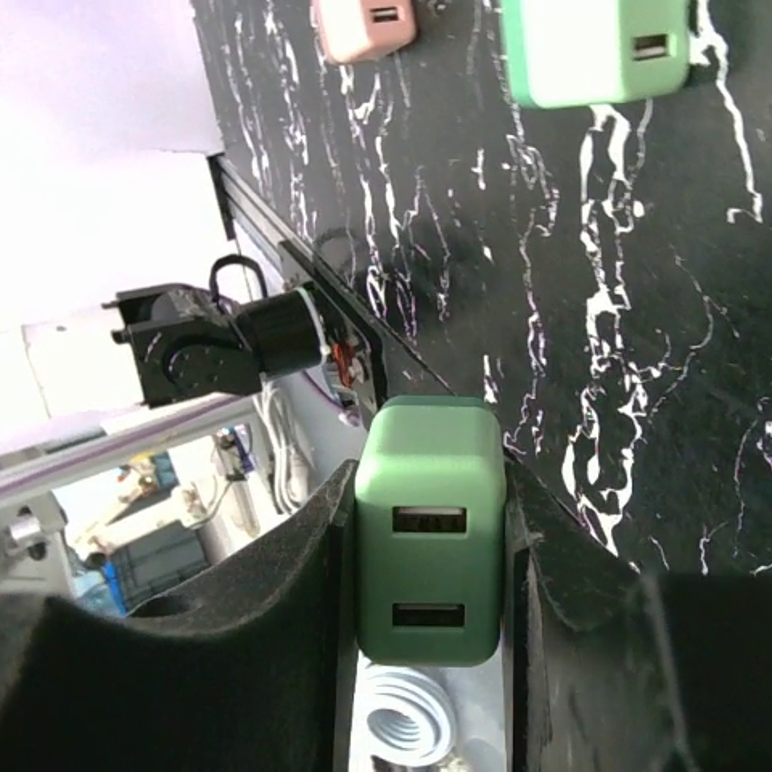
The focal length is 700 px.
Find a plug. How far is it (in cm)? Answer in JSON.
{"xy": [431, 473], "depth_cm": 12.1}
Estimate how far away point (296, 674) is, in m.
0.089
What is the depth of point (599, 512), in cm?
28.4
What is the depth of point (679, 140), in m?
0.183
